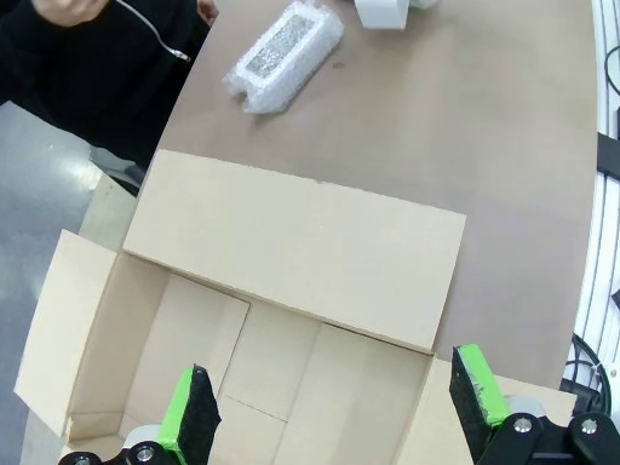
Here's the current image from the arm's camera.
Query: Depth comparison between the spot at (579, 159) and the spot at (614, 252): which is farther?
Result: spot at (614, 252)
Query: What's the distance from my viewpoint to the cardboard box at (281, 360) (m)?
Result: 0.483
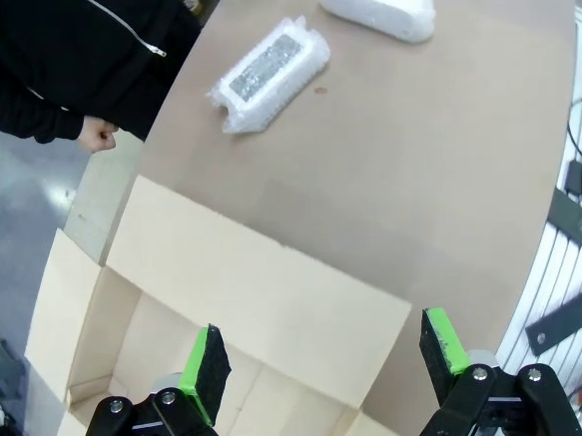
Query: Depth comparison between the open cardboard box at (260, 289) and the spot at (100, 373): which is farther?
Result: spot at (100, 373)
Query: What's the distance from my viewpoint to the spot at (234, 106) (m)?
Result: 0.462
